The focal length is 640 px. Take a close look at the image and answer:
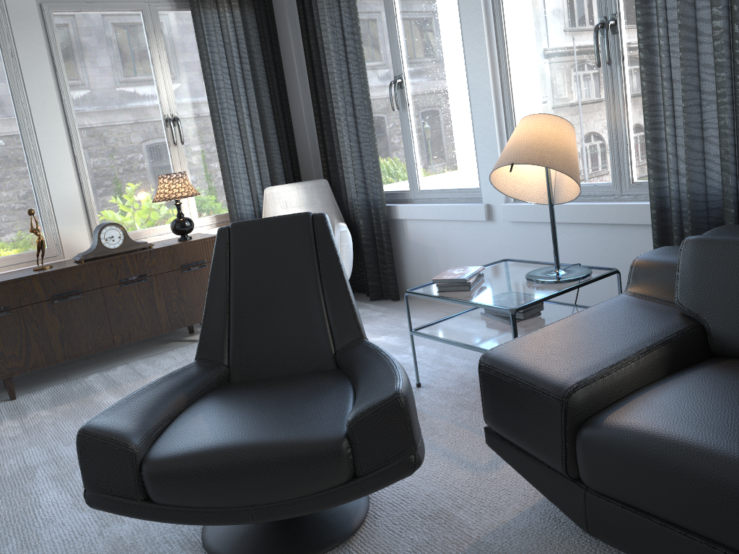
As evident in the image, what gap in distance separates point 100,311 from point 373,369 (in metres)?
2.25

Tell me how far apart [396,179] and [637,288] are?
7.40ft

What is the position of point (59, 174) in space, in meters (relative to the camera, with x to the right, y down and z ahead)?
(-1.80, -0.44, 3.72)

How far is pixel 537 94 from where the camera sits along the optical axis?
3003 mm

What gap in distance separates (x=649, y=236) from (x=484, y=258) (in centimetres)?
99

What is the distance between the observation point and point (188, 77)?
4.13 meters

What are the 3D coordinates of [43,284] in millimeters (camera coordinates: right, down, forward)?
(-1660, 169, 3258)

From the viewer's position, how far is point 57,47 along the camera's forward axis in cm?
367

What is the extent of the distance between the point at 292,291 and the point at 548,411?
896 mm

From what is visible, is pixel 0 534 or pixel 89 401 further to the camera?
pixel 89 401

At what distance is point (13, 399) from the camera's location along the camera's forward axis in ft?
10.6

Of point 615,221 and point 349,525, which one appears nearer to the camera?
point 349,525

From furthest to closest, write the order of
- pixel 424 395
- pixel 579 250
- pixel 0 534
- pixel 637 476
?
pixel 579 250
pixel 424 395
pixel 0 534
pixel 637 476

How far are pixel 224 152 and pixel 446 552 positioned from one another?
3107 millimetres

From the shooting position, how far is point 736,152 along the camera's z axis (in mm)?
2188

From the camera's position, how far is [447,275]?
2.50 metres

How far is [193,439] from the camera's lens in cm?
157

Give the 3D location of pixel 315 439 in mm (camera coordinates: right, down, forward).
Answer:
(-125, 437, 1483)

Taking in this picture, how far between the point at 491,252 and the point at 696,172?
1.27 meters

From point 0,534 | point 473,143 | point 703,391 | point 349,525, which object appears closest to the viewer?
point 703,391

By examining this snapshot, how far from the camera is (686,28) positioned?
2.20m

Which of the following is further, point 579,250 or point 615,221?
point 579,250

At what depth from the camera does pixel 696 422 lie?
50.5 inches
